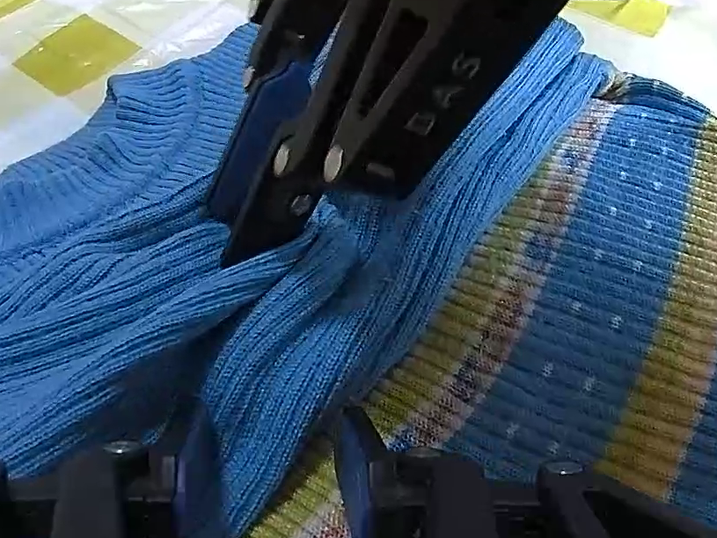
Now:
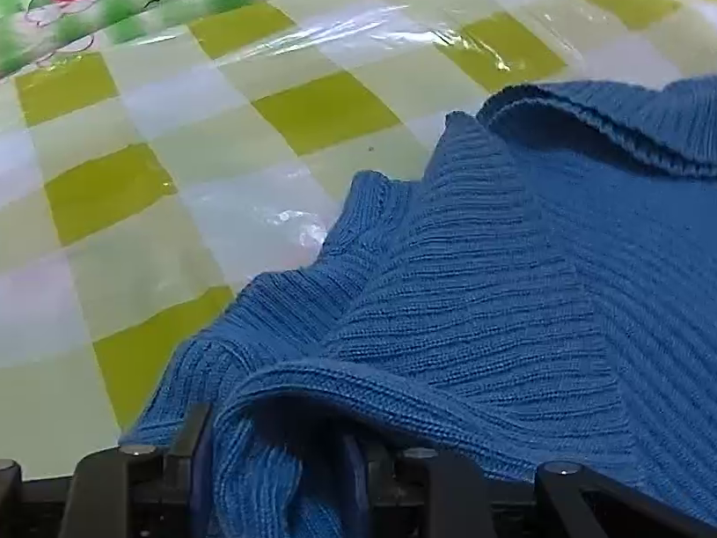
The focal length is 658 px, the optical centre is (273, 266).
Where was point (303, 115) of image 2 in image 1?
out of view
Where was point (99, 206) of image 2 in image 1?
out of view
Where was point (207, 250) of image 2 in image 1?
out of view
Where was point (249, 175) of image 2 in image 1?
out of view
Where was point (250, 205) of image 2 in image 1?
out of view
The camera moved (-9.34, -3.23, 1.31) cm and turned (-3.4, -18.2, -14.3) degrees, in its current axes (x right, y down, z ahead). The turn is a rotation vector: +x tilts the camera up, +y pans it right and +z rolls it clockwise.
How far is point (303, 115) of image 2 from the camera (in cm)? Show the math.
Same point in image 1: out of view, so can't triangulate
Depth ≈ 31.9 cm
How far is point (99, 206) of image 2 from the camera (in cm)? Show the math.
Same point in image 1: out of view, so can't triangulate
Depth ≈ 28.9 cm
